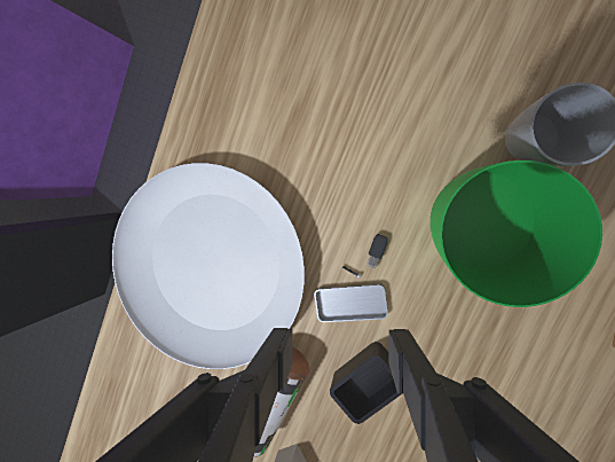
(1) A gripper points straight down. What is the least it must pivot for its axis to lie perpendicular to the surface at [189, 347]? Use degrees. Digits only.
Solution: 32
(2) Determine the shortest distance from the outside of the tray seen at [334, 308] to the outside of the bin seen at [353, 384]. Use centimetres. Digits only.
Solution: 3.4
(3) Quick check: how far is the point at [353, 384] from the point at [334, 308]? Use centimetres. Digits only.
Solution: 10.4
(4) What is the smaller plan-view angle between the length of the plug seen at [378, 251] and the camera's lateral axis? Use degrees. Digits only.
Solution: 71
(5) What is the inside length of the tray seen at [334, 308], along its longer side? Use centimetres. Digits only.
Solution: 8.9
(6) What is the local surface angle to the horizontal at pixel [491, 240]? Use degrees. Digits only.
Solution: 0
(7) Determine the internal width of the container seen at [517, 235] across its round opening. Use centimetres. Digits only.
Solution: 12.7
